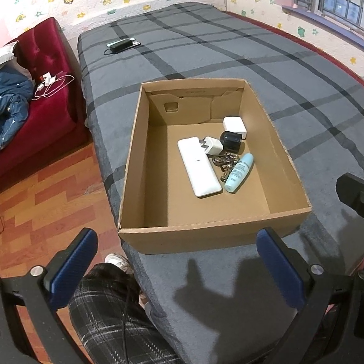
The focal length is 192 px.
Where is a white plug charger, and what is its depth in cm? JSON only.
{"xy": [212, 145], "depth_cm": 34.6}
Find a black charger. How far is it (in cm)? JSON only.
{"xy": [231, 141], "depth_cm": 35.2}
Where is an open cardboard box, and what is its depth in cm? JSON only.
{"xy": [131, 158], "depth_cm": 24.8}
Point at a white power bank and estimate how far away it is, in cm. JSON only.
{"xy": [199, 167], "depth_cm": 33.7}
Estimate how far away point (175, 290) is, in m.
0.242
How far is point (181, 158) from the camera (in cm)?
37.7
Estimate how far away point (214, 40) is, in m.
0.792
